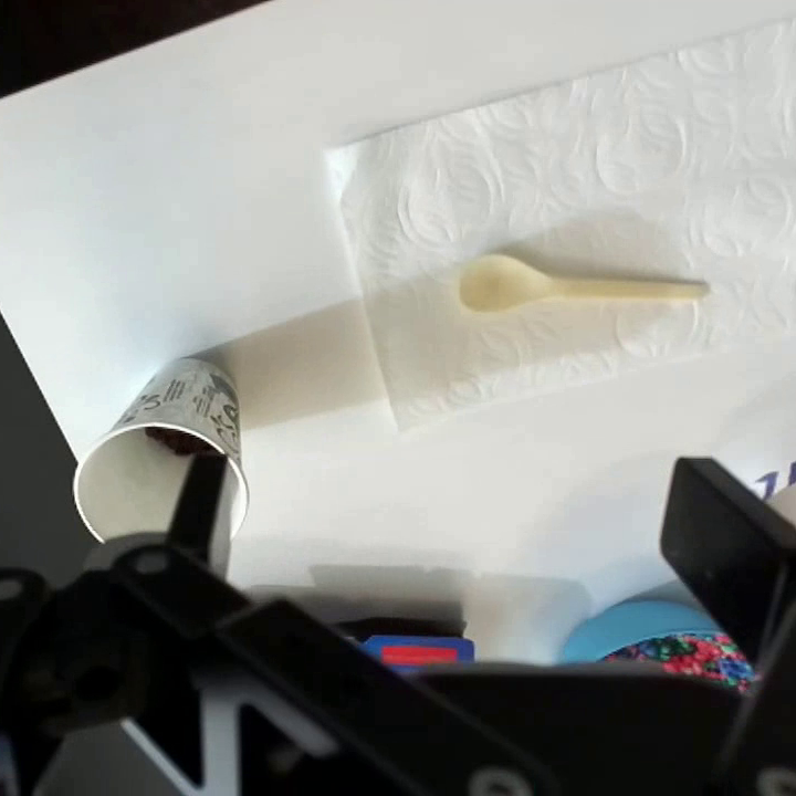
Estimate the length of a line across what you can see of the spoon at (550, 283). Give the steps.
Physical size ≈ 14.3 cm
Edges: (459, 283), (702, 283)
Size in pixels = 702 − 459 = 243 px
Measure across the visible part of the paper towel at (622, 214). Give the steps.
Physical size ≈ 17.5 cm
Edges: (587, 76), (660, 361)
Size in pixels = √((660 − 587)² + (361 − 76)²) = 294 px
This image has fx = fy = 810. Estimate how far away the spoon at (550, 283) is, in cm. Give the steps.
Distance from the camera = focal length × physical size ÷ size in pixels = 810 × 14.3 ÷ 243 = 47.7 cm
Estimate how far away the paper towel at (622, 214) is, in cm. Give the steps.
Distance from the camera = focal length × physical size ÷ size in pixels = 810 × 17.5 ÷ 294 = 48.2 cm
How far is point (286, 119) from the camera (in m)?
0.444
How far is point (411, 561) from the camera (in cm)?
56.5
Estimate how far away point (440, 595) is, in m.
0.577
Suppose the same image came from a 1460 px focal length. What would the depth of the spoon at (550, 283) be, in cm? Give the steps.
Distance from the camera = focal length × physical size ÷ size in pixels = 1460 × 14.3 ÷ 243 = 85.9 cm
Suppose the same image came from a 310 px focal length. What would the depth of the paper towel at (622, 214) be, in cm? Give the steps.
Distance from the camera = focal length × physical size ÷ size in pixels = 310 × 17.5 ÷ 294 = 18.5 cm
